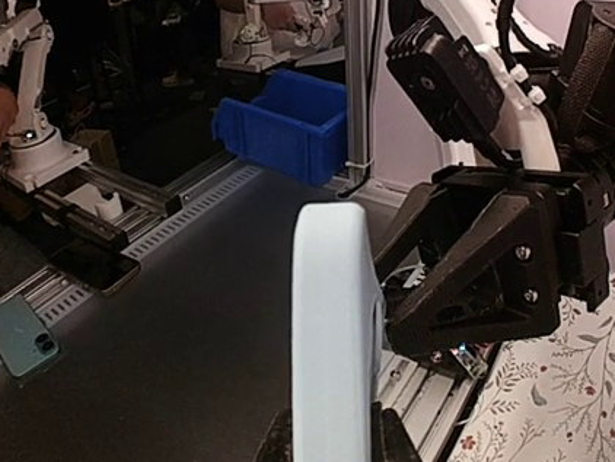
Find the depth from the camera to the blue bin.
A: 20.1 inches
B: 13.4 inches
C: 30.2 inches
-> C
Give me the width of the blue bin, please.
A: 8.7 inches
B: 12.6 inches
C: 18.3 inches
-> A
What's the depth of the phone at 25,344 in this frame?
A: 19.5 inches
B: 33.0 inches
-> A
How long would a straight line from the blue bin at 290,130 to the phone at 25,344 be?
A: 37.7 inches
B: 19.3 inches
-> B
